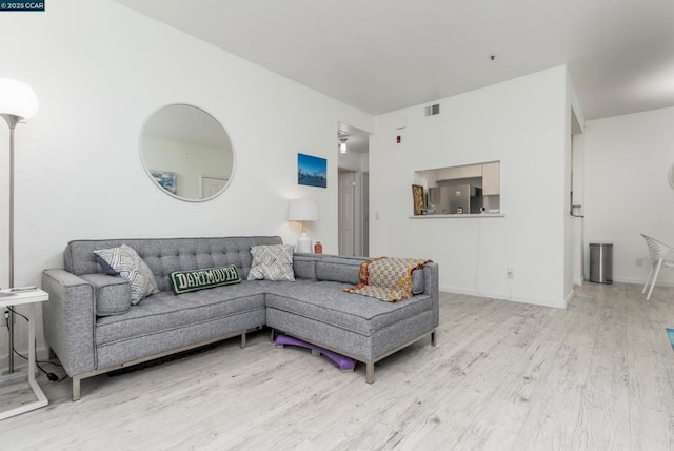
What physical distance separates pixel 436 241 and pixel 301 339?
9.29ft

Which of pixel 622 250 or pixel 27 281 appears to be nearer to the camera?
pixel 27 281

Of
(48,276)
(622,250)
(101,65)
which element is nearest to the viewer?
(48,276)

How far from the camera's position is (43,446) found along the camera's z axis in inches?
54.0

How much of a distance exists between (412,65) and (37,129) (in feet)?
10.8

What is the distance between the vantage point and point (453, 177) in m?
5.39

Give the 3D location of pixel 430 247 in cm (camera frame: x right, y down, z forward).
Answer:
(130, 30, 464)

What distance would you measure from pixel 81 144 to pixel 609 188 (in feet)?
22.5

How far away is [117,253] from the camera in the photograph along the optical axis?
7.11 ft

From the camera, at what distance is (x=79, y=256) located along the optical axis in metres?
2.17

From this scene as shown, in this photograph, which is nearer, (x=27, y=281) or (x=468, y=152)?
(x=27, y=281)

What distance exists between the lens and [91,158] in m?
2.46

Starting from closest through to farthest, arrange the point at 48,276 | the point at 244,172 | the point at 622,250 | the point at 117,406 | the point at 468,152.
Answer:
the point at 117,406 < the point at 48,276 < the point at 244,172 < the point at 468,152 < the point at 622,250

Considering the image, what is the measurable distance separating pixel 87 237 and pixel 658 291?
6548 millimetres

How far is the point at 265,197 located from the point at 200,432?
2543 mm

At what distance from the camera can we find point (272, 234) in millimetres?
3746

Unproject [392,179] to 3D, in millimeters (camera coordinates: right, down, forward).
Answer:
(841, -696, 5066)

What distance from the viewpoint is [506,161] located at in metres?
3.99

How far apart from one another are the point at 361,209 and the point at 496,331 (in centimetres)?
437

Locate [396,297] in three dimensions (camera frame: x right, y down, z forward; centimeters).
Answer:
(40, 48, 223)

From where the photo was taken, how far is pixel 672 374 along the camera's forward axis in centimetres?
201

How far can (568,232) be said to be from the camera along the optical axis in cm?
396

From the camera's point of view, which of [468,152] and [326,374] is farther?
[468,152]
